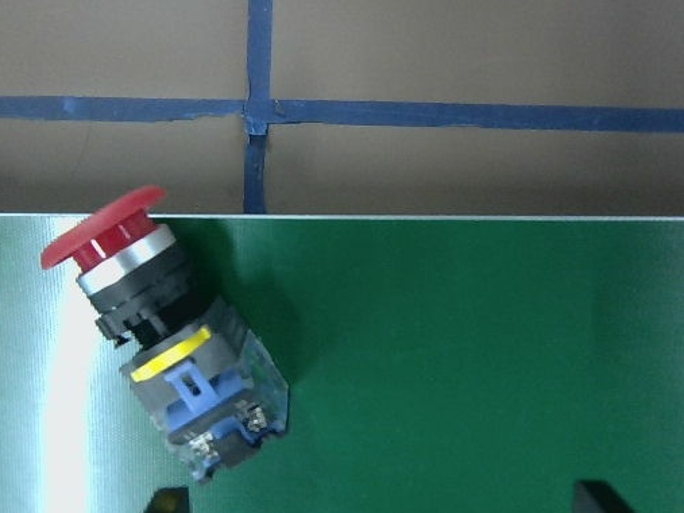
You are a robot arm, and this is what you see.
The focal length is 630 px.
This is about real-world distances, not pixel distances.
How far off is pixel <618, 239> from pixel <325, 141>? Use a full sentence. The Euclidean distance from pixel <325, 141> to pixel <618, 239> measures 12.3 cm.
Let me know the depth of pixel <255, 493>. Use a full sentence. The distance between the lens and pixel <255, 493> is 20.7 cm.
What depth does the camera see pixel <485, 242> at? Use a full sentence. Looking through the camera, pixel <485, 242> is about 20.2 cm away.
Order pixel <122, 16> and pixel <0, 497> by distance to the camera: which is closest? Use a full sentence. Between pixel <122, 16> and pixel <0, 497>, the one that comes first in depth is pixel <0, 497>.
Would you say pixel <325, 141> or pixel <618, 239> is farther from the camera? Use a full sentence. Of pixel <325, 141> and pixel <618, 239>, the one farther from the camera is pixel <325, 141>.
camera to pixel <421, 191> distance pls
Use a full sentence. Looking through the camera, pixel <421, 191> is about 27.0 cm away.
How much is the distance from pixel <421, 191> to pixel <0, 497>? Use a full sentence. The direct distance between pixel <421, 191> and pixel <0, 497> works out to 19.4 cm.
